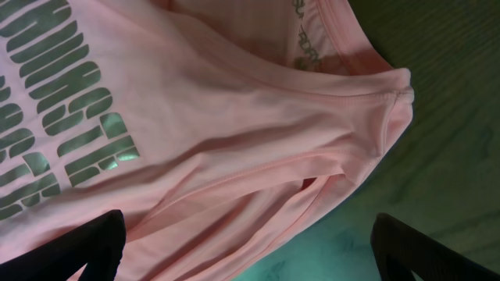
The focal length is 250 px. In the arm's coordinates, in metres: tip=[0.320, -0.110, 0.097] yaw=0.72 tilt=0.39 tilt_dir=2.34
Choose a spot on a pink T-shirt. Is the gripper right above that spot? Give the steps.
Pink T-shirt: pixel (169, 126)
Going straight down, the gripper lands at: (250, 179)
Offset right in the image ~ -0.065 m
Offset up in the image ~ 0.041 m
Image right, in the arm's axes = (cos(yaw), sin(yaw)) = (cos(0.72), sin(0.72)) = (0.752, 0.659)
Image up, in the arm's axes = (-sin(yaw), cos(yaw)) = (-0.659, 0.752)
Move = offset right * image right + offset up * image up = -0.065 * (0.752, 0.659) + 0.041 * (-0.659, 0.752) = (-0.076, -0.012) m
Target = tip + move = (0.320, -0.110) + (-0.076, -0.012) = (0.244, -0.122) m
Length of the move = sqrt((-0.076)**2 + (-0.012)**2) = 0.077 m
Lined up (within 0.02 m)? 0.077 >= 0.02, so no
